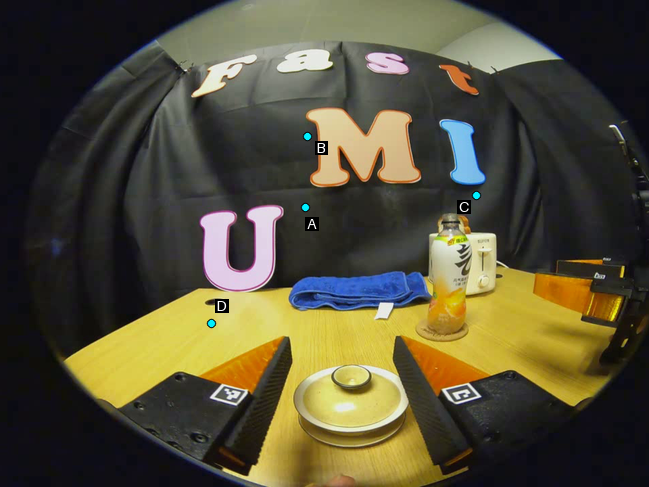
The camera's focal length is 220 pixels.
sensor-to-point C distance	22.6 inches.
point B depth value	25.6 inches.
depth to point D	15.2 inches.
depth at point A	26.5 inches.
